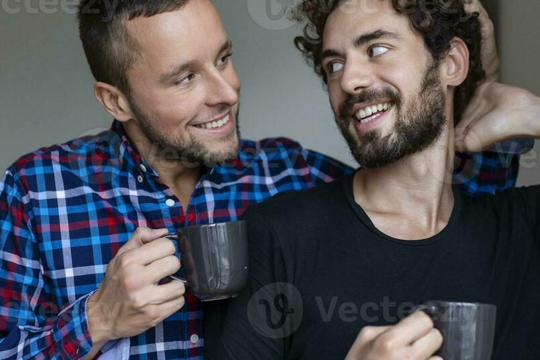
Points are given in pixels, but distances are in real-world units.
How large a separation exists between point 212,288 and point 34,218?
44cm

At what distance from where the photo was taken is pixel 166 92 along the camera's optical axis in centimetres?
173

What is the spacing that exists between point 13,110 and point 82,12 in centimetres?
305

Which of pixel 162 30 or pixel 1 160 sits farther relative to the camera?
pixel 1 160

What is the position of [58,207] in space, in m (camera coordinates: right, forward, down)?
(-0.38, 1.67, 0.05)

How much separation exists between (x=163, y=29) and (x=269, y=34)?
3041mm

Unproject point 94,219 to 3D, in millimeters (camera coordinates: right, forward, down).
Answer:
(-319, 1686, 72)

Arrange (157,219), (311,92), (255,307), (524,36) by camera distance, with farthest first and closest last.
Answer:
1. (311,92)
2. (524,36)
3. (157,219)
4. (255,307)

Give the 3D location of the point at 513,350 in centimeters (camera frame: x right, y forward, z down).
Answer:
(40, 148, 28)

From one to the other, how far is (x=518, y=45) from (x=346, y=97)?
2.05m

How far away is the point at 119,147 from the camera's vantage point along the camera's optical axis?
178cm

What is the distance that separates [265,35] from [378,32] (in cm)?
315

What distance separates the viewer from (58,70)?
4790 mm

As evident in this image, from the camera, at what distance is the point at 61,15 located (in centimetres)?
479

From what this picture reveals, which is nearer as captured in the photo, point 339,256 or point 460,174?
point 339,256

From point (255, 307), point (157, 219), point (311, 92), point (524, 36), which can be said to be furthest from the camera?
point (311, 92)

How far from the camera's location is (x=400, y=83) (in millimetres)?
1610

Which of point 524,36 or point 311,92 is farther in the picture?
point 311,92

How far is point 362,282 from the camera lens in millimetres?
1480

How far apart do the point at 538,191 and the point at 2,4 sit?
12.5 ft

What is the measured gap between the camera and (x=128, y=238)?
170 centimetres

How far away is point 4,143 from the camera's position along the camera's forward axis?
4787 millimetres

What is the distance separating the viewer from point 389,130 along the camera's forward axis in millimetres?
1570
